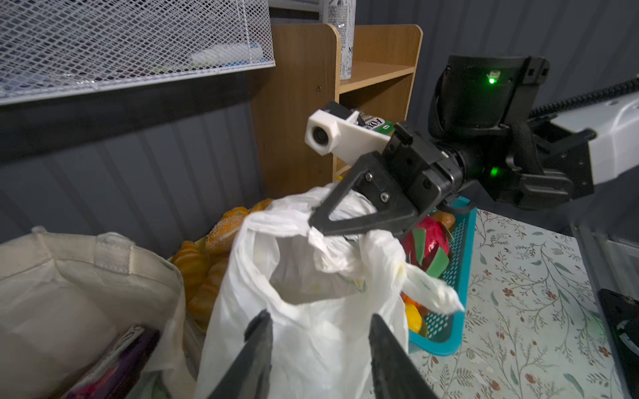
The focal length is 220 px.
Operator: how far the loose handle @ (x=432, y=294) from gripper fingers
Give it in metres. A rough figure will do.
Robot: 0.07 m
